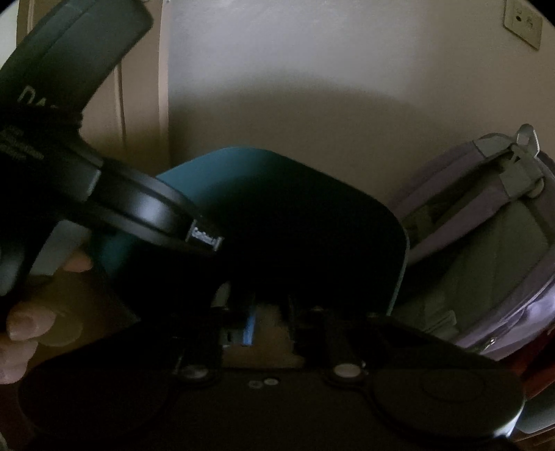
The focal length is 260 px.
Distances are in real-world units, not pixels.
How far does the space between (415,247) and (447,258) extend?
4.8 cm

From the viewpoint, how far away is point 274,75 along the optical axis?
1.484 ft

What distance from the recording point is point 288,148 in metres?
0.542

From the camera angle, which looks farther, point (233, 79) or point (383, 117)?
point (233, 79)

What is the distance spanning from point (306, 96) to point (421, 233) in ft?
1.081

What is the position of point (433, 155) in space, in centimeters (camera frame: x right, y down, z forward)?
(30.3, -14.8, 40.1)

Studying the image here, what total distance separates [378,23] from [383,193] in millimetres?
342

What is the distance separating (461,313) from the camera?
21.3cm

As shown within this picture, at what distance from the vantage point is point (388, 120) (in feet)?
1.343

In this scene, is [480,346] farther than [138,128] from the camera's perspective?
No

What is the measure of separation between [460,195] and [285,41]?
411mm

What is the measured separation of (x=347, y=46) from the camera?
360 mm

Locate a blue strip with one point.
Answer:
(250, 328)

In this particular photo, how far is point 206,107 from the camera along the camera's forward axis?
1.843 ft

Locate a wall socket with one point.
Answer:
(523, 24)

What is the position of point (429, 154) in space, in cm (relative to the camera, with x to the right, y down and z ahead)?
(29.6, -15.0, 40.5)

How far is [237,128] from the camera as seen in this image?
565mm

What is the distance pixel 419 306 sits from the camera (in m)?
0.280

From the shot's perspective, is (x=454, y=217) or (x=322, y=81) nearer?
(x=454, y=217)
